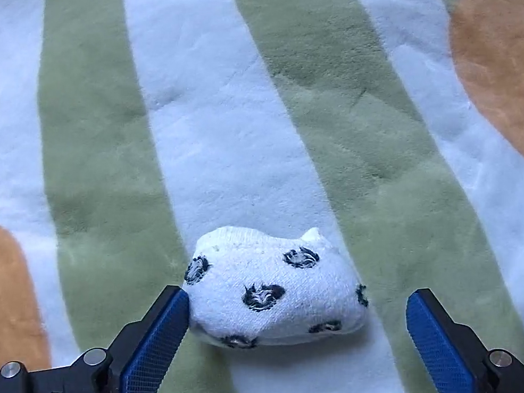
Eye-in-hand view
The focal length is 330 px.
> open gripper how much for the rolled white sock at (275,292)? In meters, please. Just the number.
0.037
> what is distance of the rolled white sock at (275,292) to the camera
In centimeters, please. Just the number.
10.3
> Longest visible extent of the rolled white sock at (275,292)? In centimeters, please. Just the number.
6.5
